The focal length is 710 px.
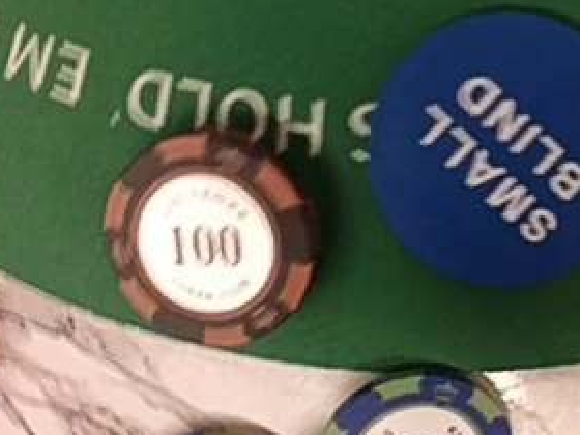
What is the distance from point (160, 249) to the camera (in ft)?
0.429

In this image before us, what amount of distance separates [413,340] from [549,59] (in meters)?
0.059

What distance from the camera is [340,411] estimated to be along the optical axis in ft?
0.457

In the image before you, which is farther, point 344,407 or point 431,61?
point 344,407

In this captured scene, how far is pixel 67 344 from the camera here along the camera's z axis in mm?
158

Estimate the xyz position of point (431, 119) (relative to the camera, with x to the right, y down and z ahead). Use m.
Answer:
(0.024, -0.017, 0.119)

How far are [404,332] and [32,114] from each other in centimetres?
8.6

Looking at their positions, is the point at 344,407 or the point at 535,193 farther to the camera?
the point at 344,407

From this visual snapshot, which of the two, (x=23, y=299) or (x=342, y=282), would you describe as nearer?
(x=342, y=282)

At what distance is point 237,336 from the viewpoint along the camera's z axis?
132 millimetres

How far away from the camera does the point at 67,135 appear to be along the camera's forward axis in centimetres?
14.0

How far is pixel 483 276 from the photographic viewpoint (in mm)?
125

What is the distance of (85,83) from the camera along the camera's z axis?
0.445 feet

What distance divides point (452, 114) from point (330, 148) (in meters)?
0.023

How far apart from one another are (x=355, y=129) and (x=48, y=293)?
7.7 centimetres

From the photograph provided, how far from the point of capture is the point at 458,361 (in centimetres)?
13.5

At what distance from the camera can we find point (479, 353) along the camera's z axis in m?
0.134

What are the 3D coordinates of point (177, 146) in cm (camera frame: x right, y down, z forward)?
(-2.0, -1.2, 12.4)

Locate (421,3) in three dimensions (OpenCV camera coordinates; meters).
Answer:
(0.022, -0.037, 0.118)

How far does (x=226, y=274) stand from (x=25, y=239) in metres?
0.050

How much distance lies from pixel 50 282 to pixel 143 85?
49mm
